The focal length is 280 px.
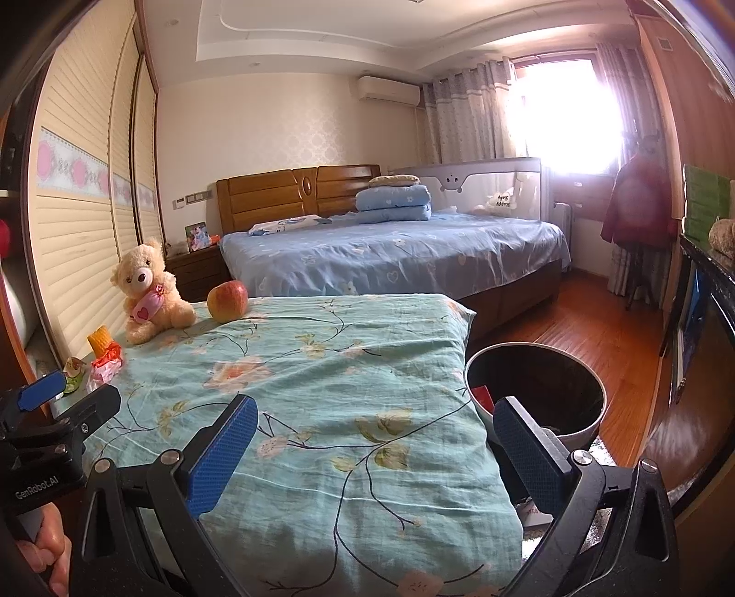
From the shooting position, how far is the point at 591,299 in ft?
5.327

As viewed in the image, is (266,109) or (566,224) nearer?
(566,224)

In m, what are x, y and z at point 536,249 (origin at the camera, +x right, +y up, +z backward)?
(0.843, 0.341, -1.263)

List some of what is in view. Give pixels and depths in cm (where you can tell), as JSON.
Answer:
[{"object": "round black trash bin", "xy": [538, 391], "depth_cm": 38.7}, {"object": "wrapper", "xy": [104, 365]}, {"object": "pouch", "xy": [74, 374]}]

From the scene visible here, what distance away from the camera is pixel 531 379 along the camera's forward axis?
39.0 cm

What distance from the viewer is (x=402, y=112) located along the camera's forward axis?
290.1cm

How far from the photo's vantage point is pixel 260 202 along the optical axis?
2.351 meters

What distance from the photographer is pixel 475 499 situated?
0.554 feet

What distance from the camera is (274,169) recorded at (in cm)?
239.5

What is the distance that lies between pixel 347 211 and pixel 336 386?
2803 mm

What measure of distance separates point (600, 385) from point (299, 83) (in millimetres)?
3397

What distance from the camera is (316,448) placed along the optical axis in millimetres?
232

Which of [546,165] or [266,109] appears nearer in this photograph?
[546,165]

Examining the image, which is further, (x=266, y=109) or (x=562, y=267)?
(x=266, y=109)

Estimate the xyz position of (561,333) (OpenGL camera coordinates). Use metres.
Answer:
(0.999, -0.099, -1.265)

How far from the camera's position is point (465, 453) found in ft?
0.688

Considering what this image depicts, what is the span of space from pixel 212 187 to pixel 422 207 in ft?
6.248

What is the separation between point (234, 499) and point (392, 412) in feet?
0.563
